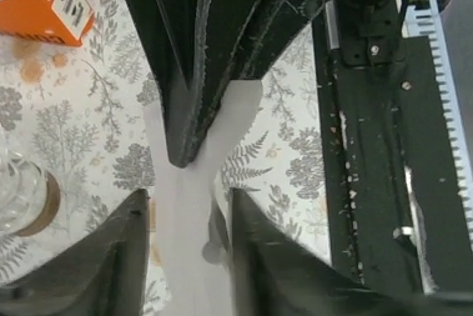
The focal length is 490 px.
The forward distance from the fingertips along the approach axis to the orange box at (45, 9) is 37.0 cm.
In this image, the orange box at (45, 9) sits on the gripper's left.
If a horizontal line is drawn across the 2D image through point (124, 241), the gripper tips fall above it.
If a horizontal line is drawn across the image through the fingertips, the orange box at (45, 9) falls above it.
